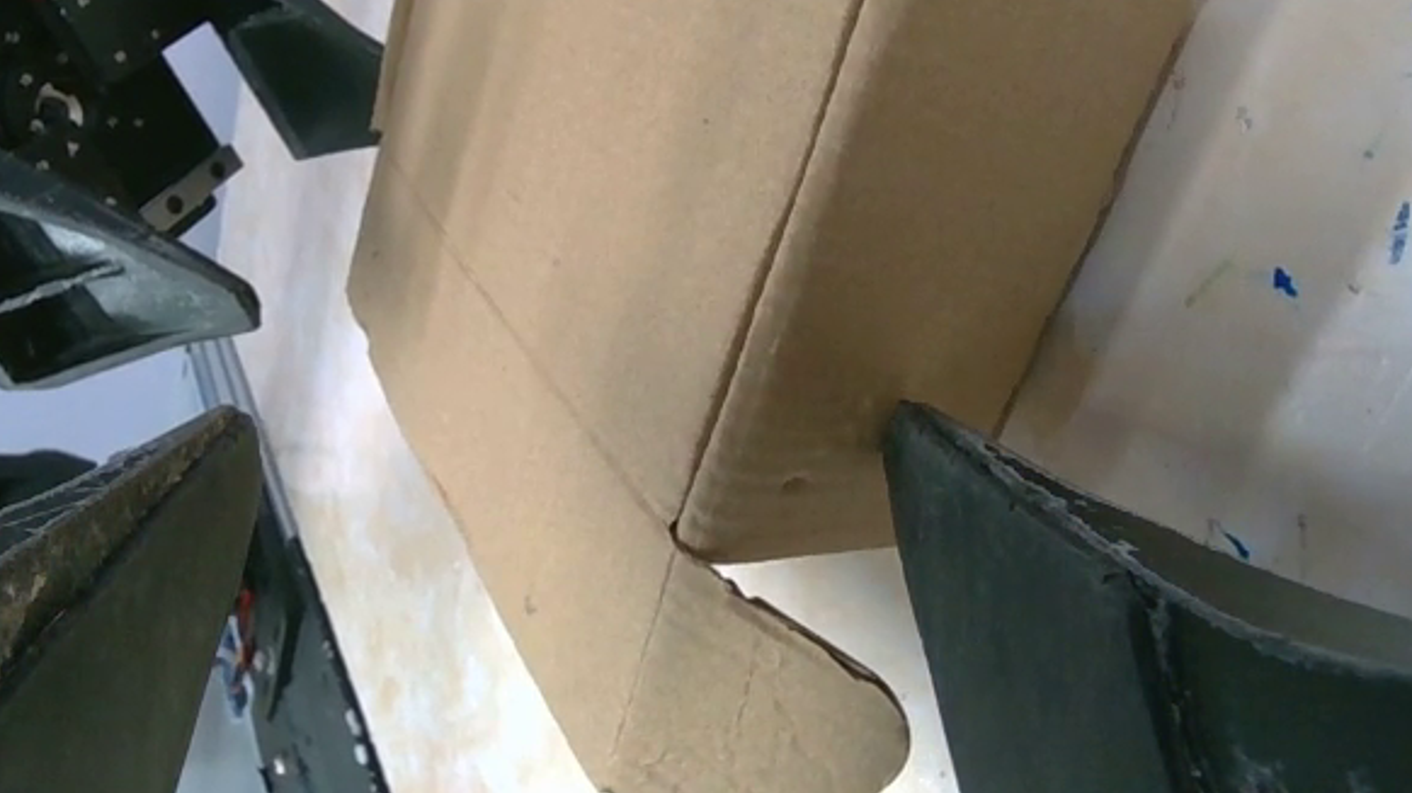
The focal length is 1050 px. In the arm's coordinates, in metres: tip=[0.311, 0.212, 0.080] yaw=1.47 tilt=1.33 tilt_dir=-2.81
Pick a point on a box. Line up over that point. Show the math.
Box: at (767, 98)
Spot straight below the gripper: (647, 429)
Offset right in the image: about 0.032 m
Offset up in the image: about 0.041 m
Image right, in the arm's axes = (cos(yaw), sin(yaw)) = (cos(1.47), sin(1.47)) = (0.101, 0.995)
Image up, in the arm's axes = (-sin(yaw), cos(yaw)) = (-0.995, 0.101)
Move = offset right * image right + offset up * image up = 0.032 * (0.101, 0.995) + 0.041 * (-0.995, 0.101) = (-0.038, 0.036) m
Goal = tip + move = (0.311, 0.212) + (-0.038, 0.036) = (0.273, 0.248) m
Length of the move = sqrt((-0.038)^2 + 0.036^2) = 0.052 m
Lined up before moving (within 0.02 m)? 0.052 >= 0.02, so no
